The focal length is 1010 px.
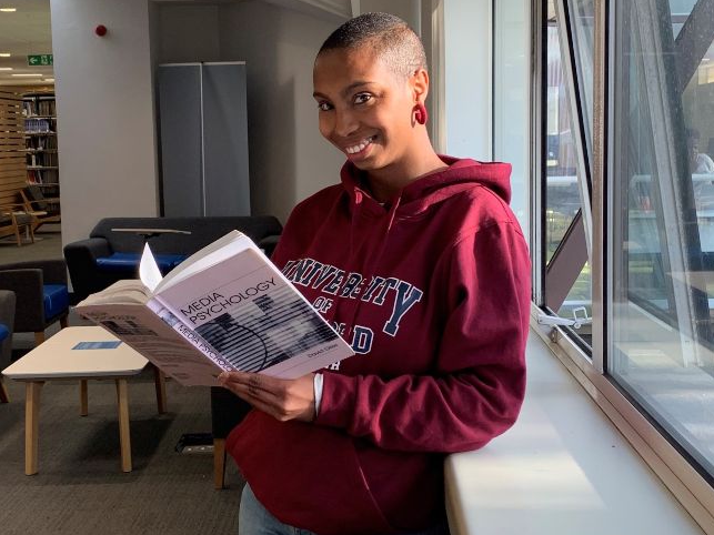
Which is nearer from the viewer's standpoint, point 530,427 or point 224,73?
point 530,427

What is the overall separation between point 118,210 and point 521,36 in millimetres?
7268

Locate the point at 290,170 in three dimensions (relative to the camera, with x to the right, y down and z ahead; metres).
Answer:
(-0.71, -1.03, 10.75)

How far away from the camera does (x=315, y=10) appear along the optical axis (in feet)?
32.0

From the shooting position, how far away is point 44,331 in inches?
303

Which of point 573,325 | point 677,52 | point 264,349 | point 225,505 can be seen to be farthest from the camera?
point 225,505

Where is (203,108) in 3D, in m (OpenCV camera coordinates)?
(-1.54, -1.60, 10.15)

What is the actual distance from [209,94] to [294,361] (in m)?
8.97

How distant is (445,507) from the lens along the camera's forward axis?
5.17ft

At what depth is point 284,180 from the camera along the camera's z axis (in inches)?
427

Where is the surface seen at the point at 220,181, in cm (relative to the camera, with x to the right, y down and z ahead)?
(-138, -87, 1020)

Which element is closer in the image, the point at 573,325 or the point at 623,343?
the point at 623,343

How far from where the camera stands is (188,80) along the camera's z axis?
1012cm

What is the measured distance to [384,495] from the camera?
5.02ft

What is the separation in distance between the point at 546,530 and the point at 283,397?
0.42 metres

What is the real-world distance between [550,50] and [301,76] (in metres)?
7.67

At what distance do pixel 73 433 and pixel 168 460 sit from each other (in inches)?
29.3

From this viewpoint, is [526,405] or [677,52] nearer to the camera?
[677,52]

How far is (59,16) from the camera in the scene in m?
9.90

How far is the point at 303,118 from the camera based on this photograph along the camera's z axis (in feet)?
35.0

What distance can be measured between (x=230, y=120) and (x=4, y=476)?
20.1ft

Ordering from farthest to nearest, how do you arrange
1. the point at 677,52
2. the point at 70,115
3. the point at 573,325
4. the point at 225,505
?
the point at 70,115
the point at 225,505
the point at 573,325
the point at 677,52

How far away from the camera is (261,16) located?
1072cm
